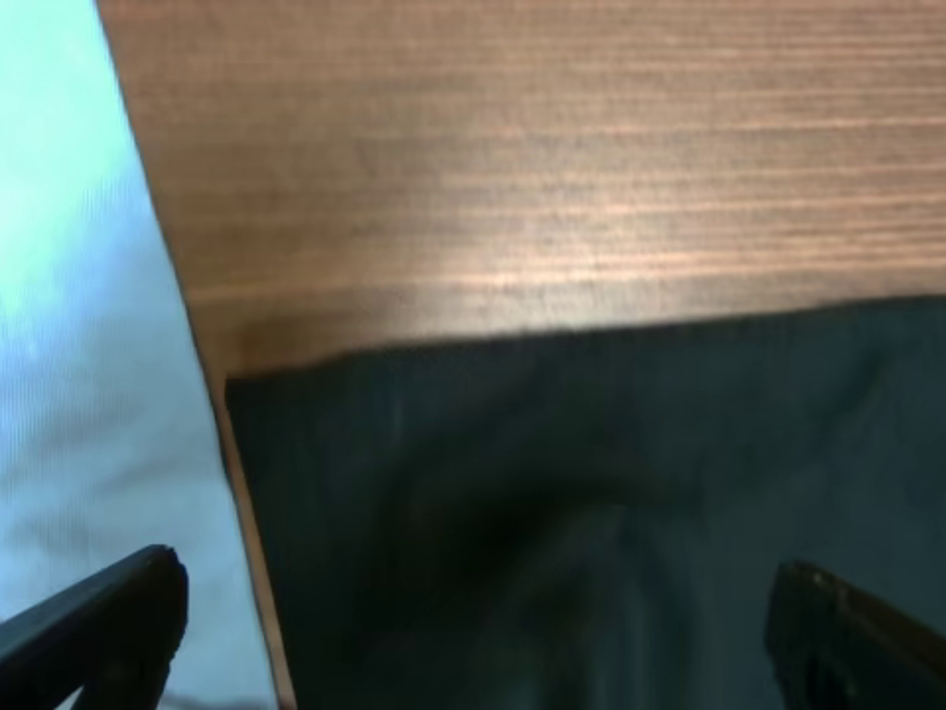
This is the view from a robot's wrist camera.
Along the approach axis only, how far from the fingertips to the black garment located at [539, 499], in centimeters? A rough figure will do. ~8 cm.
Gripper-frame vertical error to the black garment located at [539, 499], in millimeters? Down by 45 mm.
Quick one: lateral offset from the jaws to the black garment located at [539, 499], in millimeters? Right by 17 mm.
